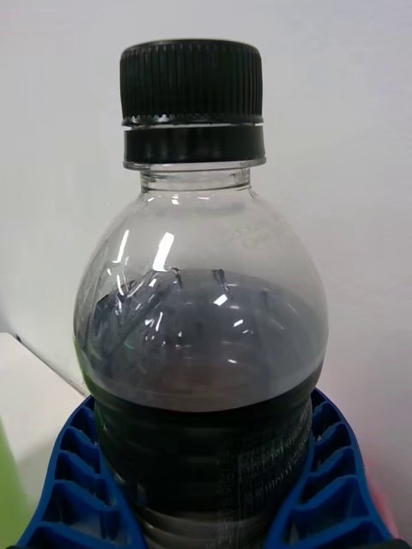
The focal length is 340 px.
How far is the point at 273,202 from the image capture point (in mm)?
249

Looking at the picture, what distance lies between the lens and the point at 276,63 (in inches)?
8.58

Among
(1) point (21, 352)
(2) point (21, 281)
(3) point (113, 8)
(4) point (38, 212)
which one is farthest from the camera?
(1) point (21, 352)

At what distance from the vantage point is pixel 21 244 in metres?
0.56

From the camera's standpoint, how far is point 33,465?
49.5 centimetres

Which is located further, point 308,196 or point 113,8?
point 113,8

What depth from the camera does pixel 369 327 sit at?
0.23 m

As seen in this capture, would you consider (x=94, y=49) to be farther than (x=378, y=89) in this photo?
Yes

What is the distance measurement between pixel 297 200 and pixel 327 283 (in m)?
0.06

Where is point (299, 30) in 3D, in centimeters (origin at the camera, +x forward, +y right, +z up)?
(20.4, 5.9, 15.2)

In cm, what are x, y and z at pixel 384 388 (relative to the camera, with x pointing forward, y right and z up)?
(23.9, 13.1, -8.0)

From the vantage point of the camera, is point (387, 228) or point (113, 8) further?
point (113, 8)

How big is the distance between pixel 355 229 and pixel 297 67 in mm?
110

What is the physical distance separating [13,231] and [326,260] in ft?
1.73

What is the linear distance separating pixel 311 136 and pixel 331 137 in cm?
1.3

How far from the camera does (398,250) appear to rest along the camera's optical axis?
206mm

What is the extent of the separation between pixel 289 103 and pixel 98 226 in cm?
26.1

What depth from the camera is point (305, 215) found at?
0.24 m

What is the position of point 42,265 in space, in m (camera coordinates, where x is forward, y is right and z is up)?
(0.537, -0.255, 0.019)

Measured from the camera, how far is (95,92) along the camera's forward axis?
13.10 inches

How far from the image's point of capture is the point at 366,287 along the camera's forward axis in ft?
0.74

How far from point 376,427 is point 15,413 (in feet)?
1.95

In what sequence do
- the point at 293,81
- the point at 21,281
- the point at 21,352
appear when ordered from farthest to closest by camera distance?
1. the point at 21,352
2. the point at 21,281
3. the point at 293,81
